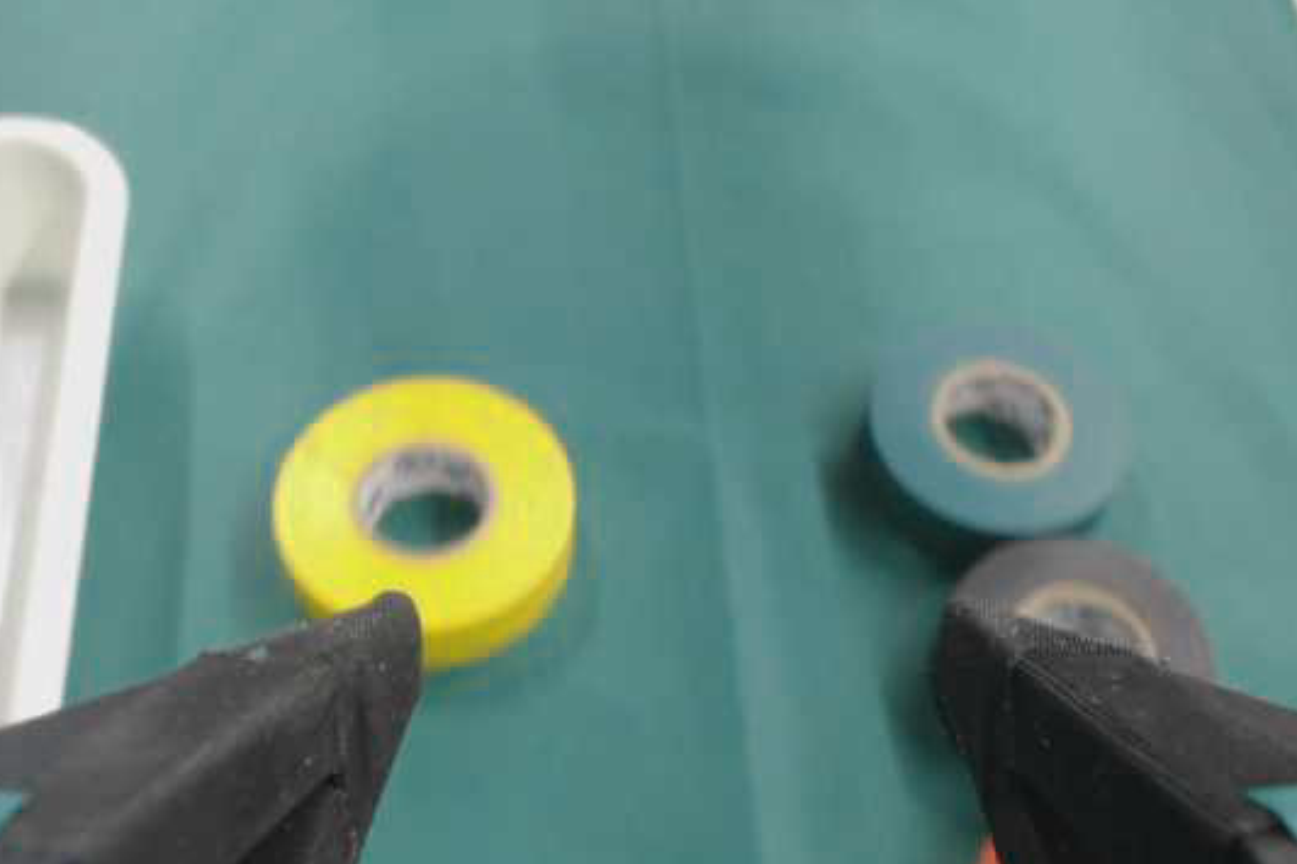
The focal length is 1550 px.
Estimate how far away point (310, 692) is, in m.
0.133
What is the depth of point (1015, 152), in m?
0.500
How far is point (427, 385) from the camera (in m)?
0.410
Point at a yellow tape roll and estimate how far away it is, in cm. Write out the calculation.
Position in the image: (417, 434)
Endpoints: (290, 451), (565, 574)
Apparent span = √((565 − 290)² + (574 − 451)²) = 301 px
Real span ≈ 7.8 cm
Distance = focal length × real span ÷ apparent span = 1550 × 7.8 ÷ 301 = 40.2 cm
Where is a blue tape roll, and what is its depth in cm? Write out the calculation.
Position in the image: (1001, 378)
Endpoints: (889, 368), (1106, 498)
Apparent span = √((1106 − 889)² + (498 − 368)²) = 253 px
Real span ≈ 6.8 cm
Distance = focal length × real span ÷ apparent span = 1550 × 6.8 ÷ 253 = 41.7 cm
